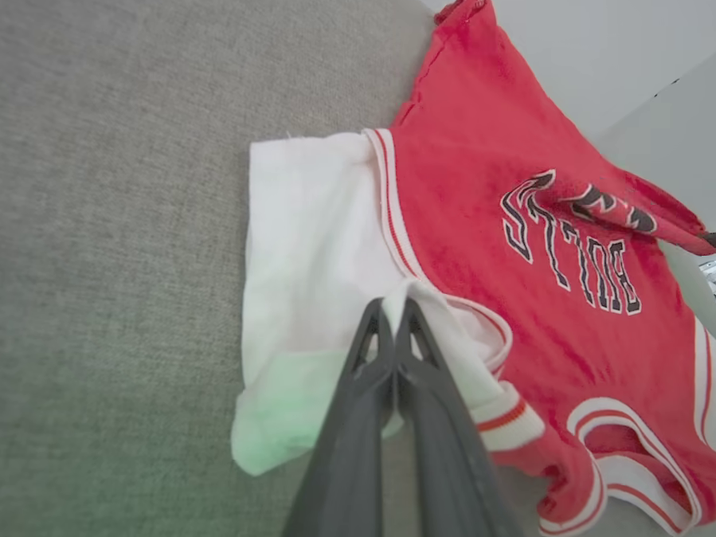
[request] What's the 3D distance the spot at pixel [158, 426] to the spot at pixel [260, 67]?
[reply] 14.3cm
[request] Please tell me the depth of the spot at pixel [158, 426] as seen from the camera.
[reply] 11.2cm
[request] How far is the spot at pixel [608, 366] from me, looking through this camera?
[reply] 21.8cm
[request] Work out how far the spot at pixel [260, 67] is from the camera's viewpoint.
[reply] 17.1cm
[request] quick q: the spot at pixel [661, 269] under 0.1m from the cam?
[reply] no
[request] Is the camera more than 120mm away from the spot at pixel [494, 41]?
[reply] yes
